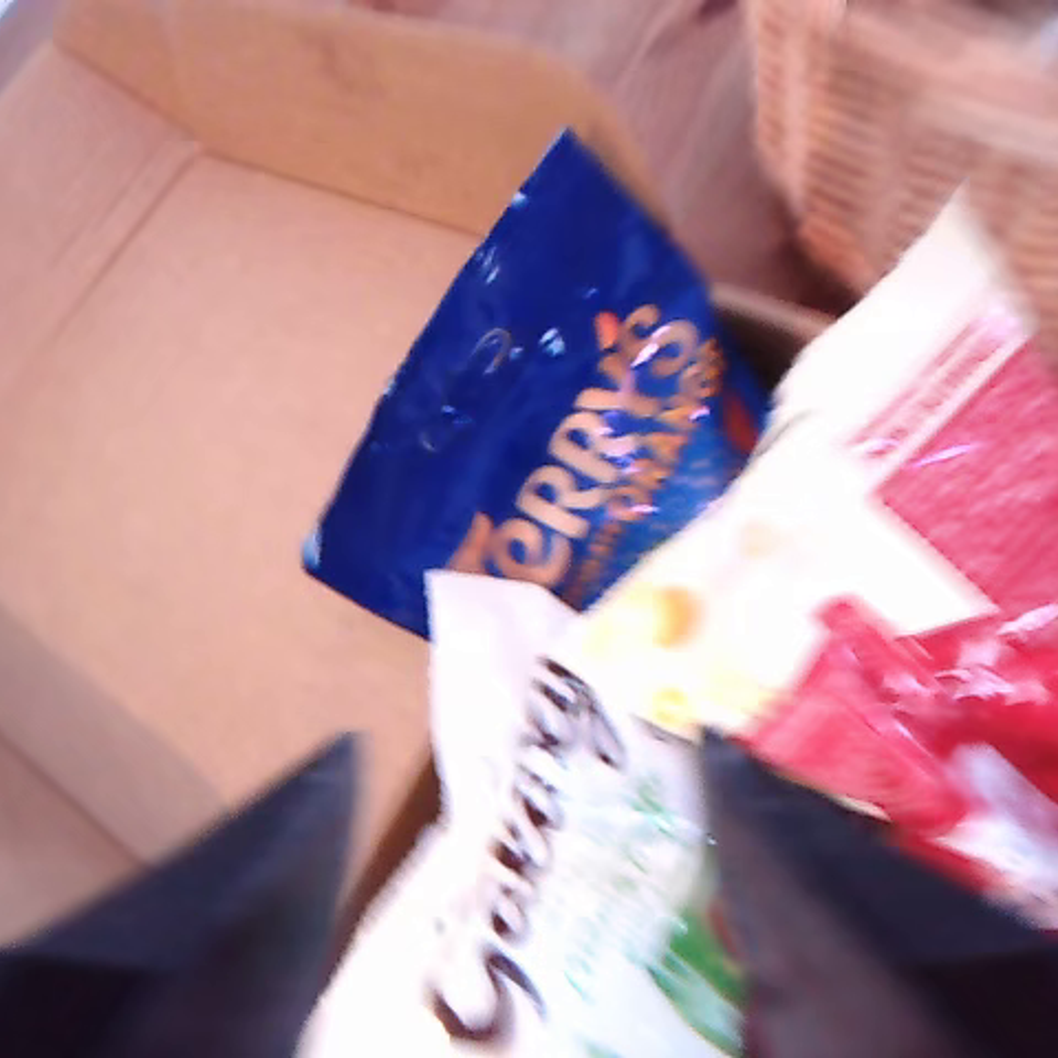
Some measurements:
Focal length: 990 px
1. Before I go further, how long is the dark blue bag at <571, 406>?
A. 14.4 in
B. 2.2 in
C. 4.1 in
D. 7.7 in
C
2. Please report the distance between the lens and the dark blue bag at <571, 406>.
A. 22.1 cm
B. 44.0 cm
A
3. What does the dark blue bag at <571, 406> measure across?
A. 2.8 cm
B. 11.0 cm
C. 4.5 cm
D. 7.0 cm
D
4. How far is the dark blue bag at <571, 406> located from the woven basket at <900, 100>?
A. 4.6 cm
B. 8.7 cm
B
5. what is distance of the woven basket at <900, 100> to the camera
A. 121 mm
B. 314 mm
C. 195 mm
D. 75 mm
C
